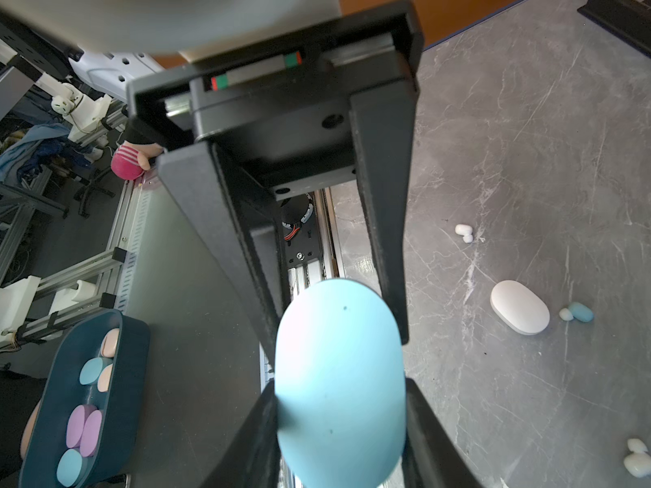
<question>Looking at this photo, is the surface at (146, 432) farther from the camera than the surface at (562, 427)? Yes or no?</question>
<answer>Yes.</answer>
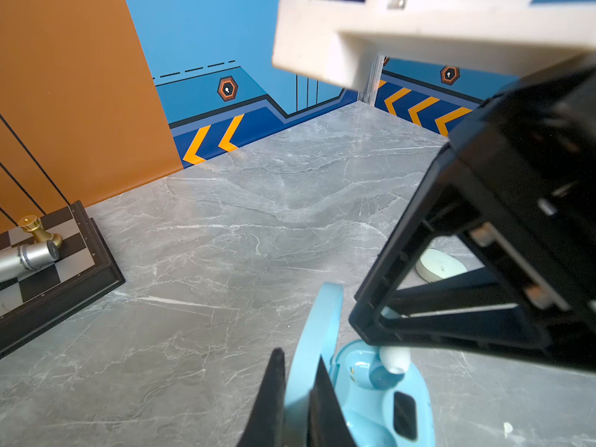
<question>Looking at this photo, is the surface at (237, 192) farther from the camera than the surface at (301, 341)? Yes or no?</question>
<answer>Yes.</answer>
